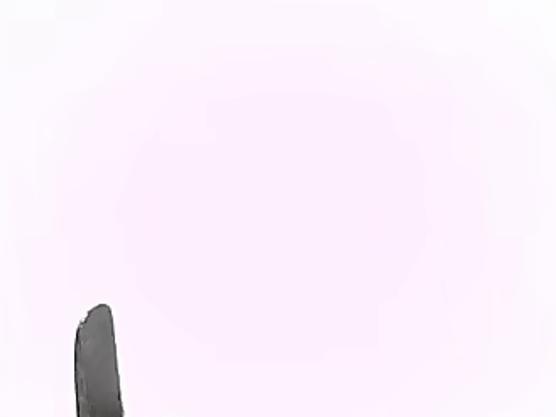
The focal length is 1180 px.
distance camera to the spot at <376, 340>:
0.34 metres
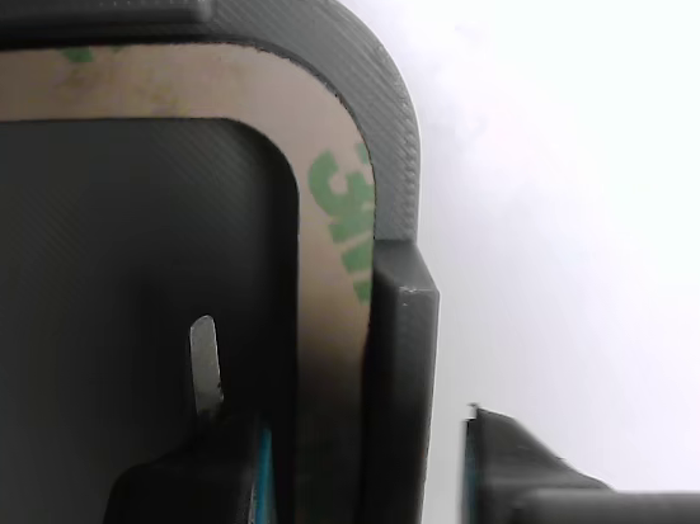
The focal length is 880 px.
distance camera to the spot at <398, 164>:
0.13 metres
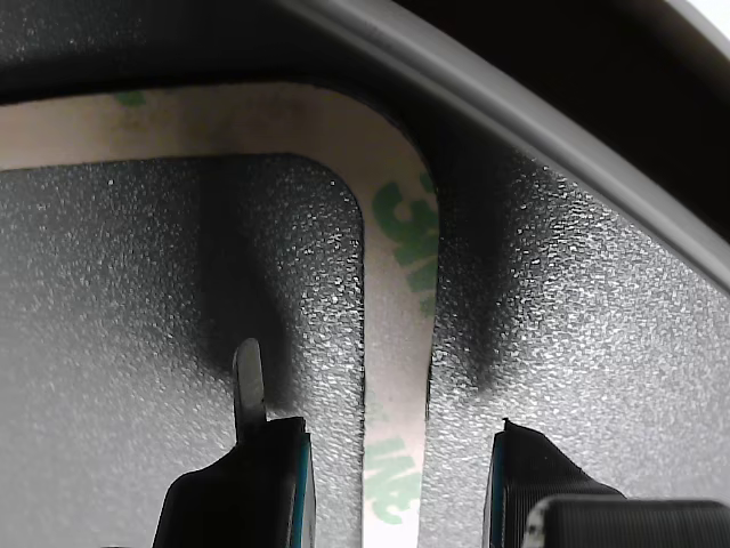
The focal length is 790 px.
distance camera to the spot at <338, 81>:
0.10 metres
